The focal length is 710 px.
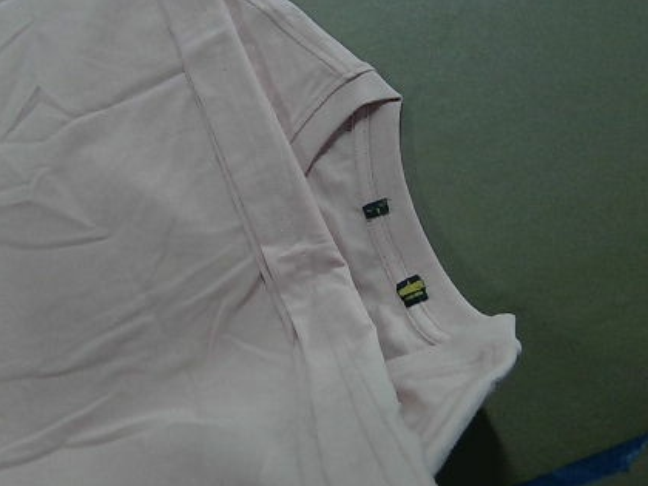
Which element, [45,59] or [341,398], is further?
[45,59]

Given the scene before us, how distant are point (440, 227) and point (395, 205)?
2.4 cm

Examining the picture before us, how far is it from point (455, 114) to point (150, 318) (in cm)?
18.0

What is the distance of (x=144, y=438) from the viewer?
12.64 inches

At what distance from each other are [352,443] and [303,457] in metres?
0.02

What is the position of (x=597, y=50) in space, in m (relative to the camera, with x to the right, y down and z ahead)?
(0.135, -0.095, 0.353)

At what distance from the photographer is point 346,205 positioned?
0.35 m

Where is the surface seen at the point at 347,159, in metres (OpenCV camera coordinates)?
(0.012, -0.041, 0.353)

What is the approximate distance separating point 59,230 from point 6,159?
57 mm

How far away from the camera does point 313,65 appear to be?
36.4 cm

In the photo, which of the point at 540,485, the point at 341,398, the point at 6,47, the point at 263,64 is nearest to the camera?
the point at 341,398

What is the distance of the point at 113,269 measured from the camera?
35.1 centimetres

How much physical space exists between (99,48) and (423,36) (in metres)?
0.17

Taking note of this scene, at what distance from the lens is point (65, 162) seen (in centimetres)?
37.0

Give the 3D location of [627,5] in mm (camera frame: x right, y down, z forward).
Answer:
(151, -119, 357)

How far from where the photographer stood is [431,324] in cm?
31.9

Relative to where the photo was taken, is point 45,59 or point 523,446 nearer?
point 523,446

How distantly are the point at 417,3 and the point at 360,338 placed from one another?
0.610 ft

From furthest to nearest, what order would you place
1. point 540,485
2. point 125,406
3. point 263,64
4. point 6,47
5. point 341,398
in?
point 6,47 → point 263,64 → point 125,406 → point 540,485 → point 341,398

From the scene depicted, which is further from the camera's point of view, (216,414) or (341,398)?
(216,414)

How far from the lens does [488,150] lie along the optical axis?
350 mm

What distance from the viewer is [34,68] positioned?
1.279 feet

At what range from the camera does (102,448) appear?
1.073 feet
